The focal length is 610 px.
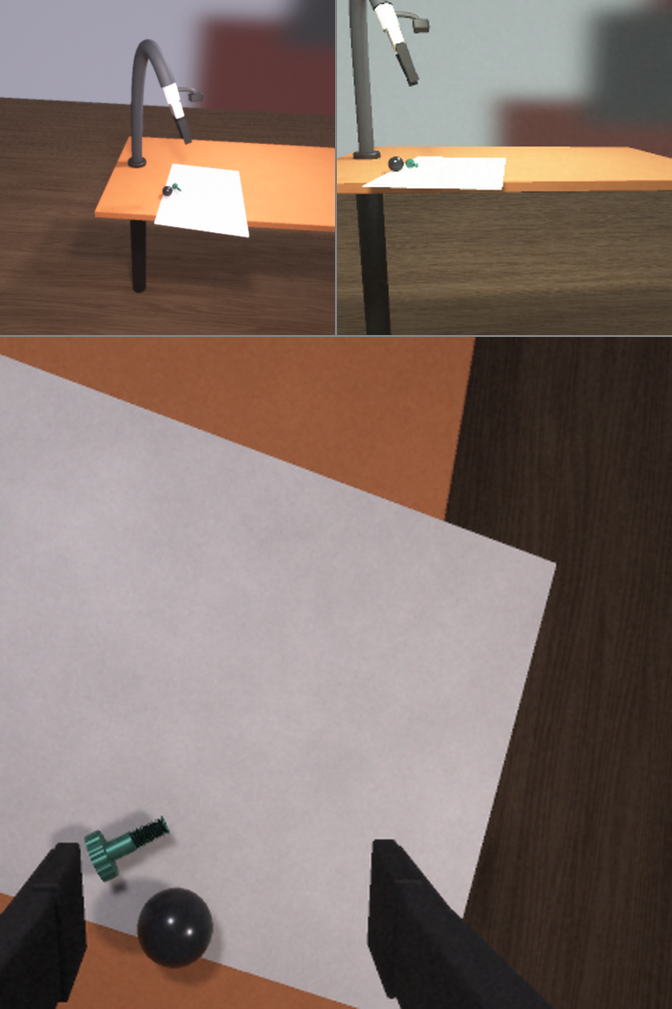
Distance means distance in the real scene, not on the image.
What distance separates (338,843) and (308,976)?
0.081m

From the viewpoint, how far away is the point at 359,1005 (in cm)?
36.4

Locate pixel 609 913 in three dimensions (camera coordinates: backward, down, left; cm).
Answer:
(-145.6, 54.4, -60.0)

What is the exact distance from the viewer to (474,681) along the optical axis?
1.386 ft

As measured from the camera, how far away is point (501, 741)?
0.420 m

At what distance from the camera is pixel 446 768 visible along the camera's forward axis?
40.6 centimetres

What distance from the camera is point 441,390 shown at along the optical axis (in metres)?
0.455

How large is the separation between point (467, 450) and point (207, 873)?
4.704ft

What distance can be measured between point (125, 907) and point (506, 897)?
1224 millimetres

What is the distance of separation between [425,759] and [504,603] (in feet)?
0.397

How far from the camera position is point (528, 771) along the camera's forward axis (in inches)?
57.66

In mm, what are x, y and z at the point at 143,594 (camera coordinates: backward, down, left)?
(-372, -50, 122)

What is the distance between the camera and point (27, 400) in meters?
0.373

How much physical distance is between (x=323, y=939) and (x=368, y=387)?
14.52 inches

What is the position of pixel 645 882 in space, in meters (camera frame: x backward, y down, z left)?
(-1.494, 0.479, -0.690)

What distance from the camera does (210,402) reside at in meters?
0.408

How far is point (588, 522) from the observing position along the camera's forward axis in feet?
5.323
